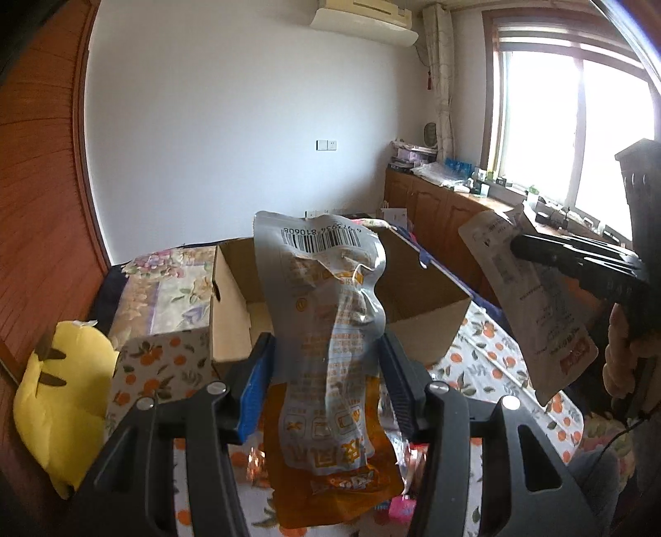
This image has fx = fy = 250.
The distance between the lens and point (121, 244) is 1.59 metres.
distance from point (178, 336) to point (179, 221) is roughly 1.74 metres
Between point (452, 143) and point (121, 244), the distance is 2.90 metres.
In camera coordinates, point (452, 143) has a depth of 1.74 metres.
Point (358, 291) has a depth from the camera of 0.11 metres.
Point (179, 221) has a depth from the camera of 1.73 metres.
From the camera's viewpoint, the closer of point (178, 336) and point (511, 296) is point (511, 296).
